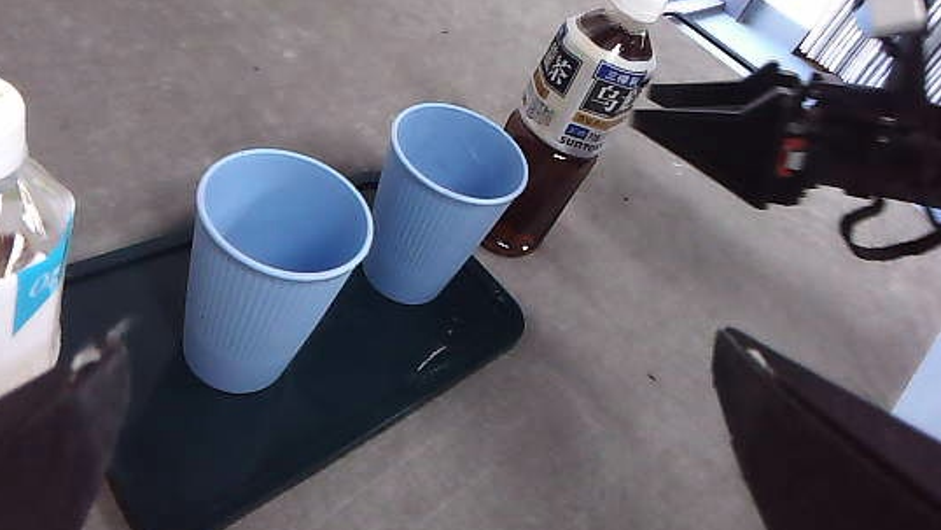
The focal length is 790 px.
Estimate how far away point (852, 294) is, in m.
0.692
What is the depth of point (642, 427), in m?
0.497
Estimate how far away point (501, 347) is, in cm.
49.8
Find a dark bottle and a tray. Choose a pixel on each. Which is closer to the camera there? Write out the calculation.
Dark bottle: pixel (593, 69), depth: about 46.5 cm
Tray: pixel (205, 453), depth: about 38.3 cm
Depths: 38.3 < 46.5
Answer: tray
